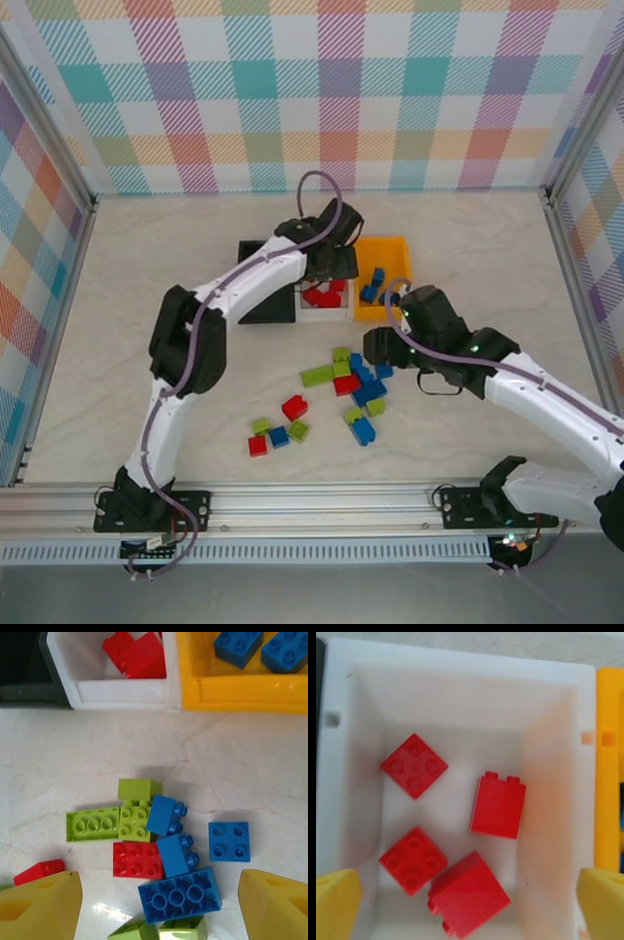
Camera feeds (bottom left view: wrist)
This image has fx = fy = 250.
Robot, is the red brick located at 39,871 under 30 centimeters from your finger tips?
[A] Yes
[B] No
A
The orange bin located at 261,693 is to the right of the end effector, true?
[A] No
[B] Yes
B
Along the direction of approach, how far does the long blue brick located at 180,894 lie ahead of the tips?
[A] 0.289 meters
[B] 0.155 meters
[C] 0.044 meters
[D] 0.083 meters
D
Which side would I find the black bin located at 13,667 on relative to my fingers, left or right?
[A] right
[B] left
B
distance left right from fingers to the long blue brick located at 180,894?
Right by 0.019 meters
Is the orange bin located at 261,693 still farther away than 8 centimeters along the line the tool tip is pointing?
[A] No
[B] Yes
B
